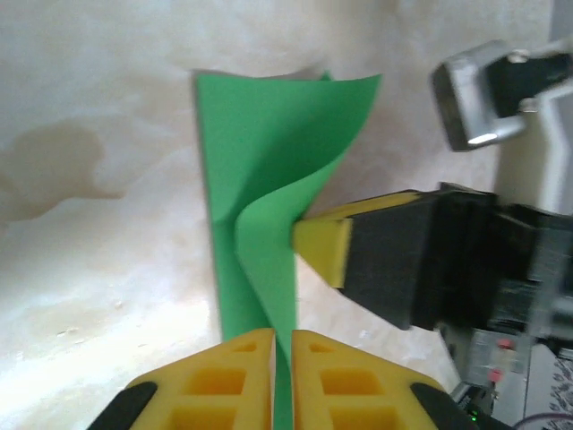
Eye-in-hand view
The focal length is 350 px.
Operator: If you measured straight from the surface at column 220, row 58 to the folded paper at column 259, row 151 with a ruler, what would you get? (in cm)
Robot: 4.2 cm.
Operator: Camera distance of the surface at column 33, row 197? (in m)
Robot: 0.108 m.
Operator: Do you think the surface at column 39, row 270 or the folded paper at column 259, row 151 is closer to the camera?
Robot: The surface at column 39, row 270.
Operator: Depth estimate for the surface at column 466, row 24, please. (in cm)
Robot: 29.1 cm.
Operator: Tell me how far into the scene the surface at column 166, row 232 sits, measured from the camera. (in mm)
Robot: 139 mm.
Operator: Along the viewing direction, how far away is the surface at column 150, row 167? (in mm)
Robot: 132 mm.
